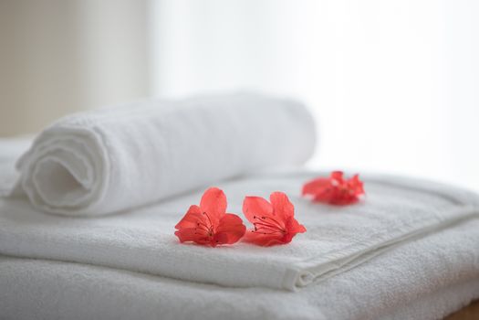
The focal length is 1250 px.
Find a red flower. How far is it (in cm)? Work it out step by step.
Position in the image: (210, 221)
Endpoints: (174, 227), (241, 219)
Size in the image = sqrt((241 - 174)**2 + (227 - 219)**2) = 67 px
True size ~ 5.0 cm
Depth = focal length * true size / size in the image = 1250 * 5.0 / 67 = 93.3 cm
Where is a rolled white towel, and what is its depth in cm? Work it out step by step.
Position in the image: (159, 151)
Endpoints: (19, 181), (312, 121)
Size in the image = sqrt((312 - 19)**2 + (181 - 121)**2) = 299 px
True size ~ 26.0 cm
Depth = focal length * true size / size in the image = 1250 * 26.0 / 299 = 108.7 cm
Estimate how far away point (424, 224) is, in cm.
101.8
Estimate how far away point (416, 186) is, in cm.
111.2
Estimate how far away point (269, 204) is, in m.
0.96
